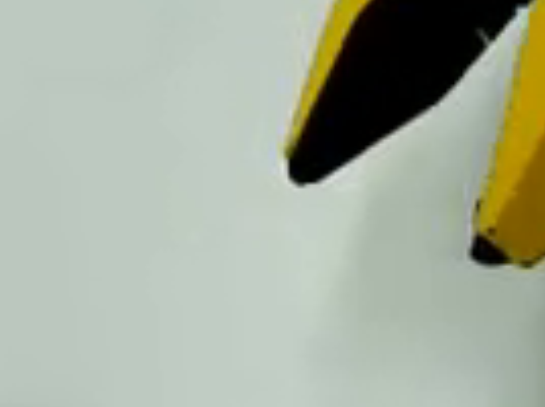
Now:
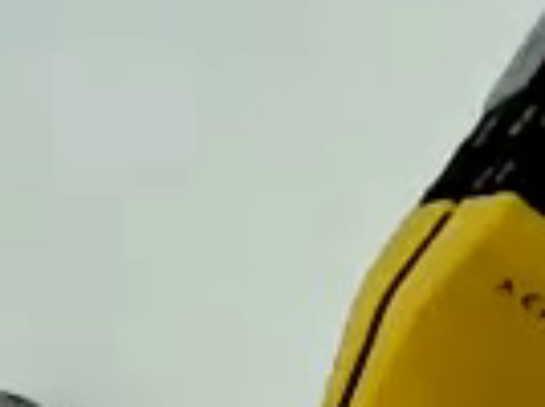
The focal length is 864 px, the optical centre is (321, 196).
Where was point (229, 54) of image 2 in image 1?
[144, 25]
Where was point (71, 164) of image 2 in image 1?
out of view
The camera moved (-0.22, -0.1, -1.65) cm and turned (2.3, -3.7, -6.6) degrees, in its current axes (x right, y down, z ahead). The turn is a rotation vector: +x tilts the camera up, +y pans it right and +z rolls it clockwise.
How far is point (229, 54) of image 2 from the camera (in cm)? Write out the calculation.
Match in image 1: (144, 25)
Lens distortion: small
Without the rotation = (144, 25) rotated by (-2.3, 3.7, 6.6) degrees = (221, 47)
Shift in x = 221 − 229 = -8 px, too small to triangulate
Depth ≈ 30.2 cm
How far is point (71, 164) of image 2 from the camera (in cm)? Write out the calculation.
Match in image 1: out of view, so can't triangulate
Depth ≈ 25.9 cm
